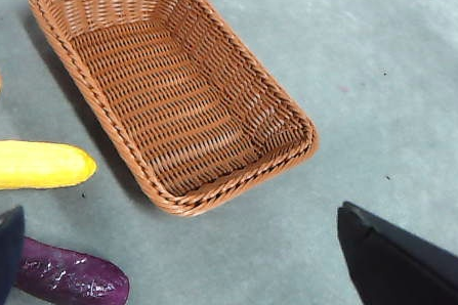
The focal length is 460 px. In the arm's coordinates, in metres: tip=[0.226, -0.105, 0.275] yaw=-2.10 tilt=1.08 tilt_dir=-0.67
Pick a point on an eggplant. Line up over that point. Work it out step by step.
Eggplant: at (57, 272)
Spot straight below the gripper: below the image
Offset right in the image ≈ -0.038 m
Offset up in the image ≈ 0.074 m
Image right, in the arm's axes = (cos(yaw), sin(yaw)) = (cos(-2.10), sin(-2.10)) = (-0.505, -0.863)
Image up, in the arm's axes = (-sin(yaw), cos(yaw)) = (0.863, -0.505)
Move = offset right · image right + offset up · image up = -0.038 · (-0.505, -0.863) + 0.074 · (0.863, -0.505) = (0.083, -0.005) m
New position = tip + move = (0.226, -0.105) + (0.083, -0.005) = (0.309, -0.110) m
Distance to move = √(0.083² + (-0.005)²) = 0.083 m
Already lined up (within 0.02 m)? 0.083 ≥ 0.02, so no
